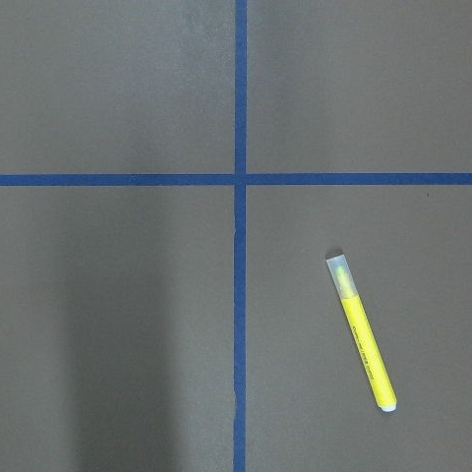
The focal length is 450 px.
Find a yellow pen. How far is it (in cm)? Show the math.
Pixel: (360, 331)
Endpoints: (335, 255), (390, 411)
Span in the image = sqrt((390 - 335)^2 + (411 - 255)^2) = 165 px
Real span ≈ 13.5 cm
Distance = focal length * real span / span in the image = 450 * 13.5 / 165 = 36.8 cm
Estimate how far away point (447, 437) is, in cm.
38.2
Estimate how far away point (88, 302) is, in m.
0.397
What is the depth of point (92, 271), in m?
0.397
